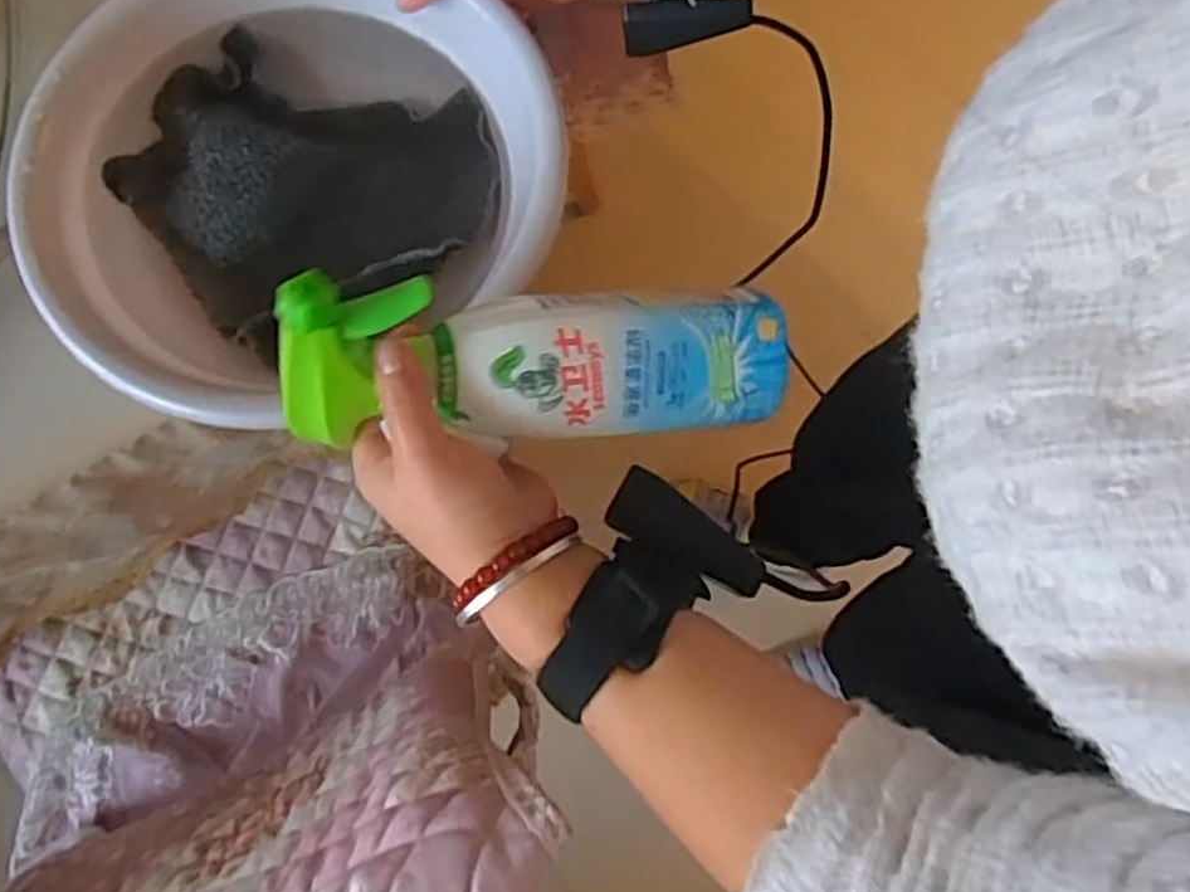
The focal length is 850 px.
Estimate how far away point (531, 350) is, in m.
0.34
